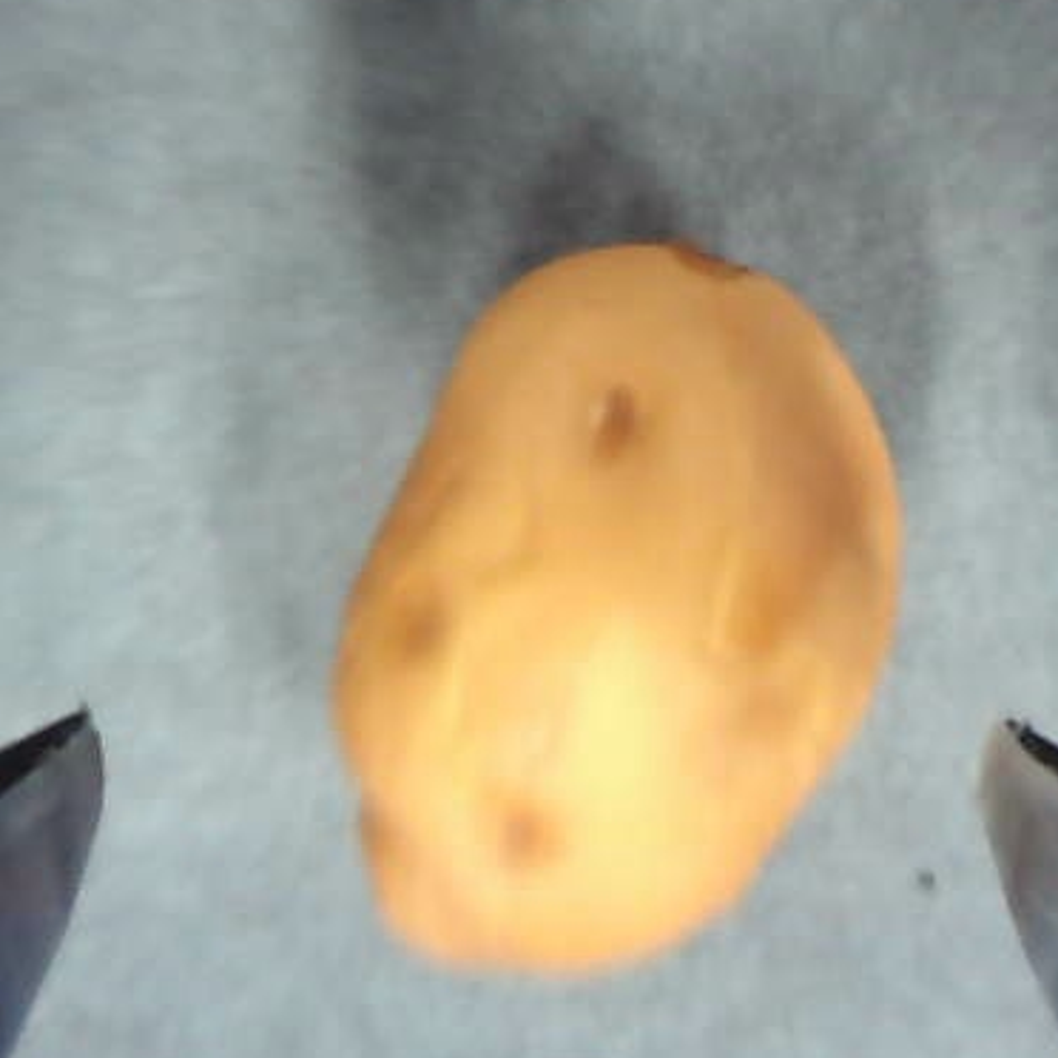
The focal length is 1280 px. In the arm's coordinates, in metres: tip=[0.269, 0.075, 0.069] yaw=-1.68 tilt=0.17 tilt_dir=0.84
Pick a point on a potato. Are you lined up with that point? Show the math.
Potato: pixel (621, 610)
Where the gripper would land: (577, 704)
Gap right in the image ≈ 0.005 m
Gap up in the image ≈ 0.011 m
Image right, in the arm's axes = (cos(yaw), sin(yaw)) = (cos(-1.68), sin(-1.68)) = (-0.109, -0.994)
Image up, in the arm's axes = (-sin(yaw), cos(yaw)) = (0.994, -0.109)
Move = gap right · image right + gap up · image up = 0.005 · (-0.109, -0.994) + 0.011 · (0.994, -0.109) = (0.010, -0.006) m
Goal = tip + move = (0.269, 0.075) + (0.010, -0.006) = (0.279, 0.069) m
Length of the move = √(0.010² + (-0.006)²) = 0.012 m
Lined up (within 0.02 m)? 0.012 < 0.02, so yes
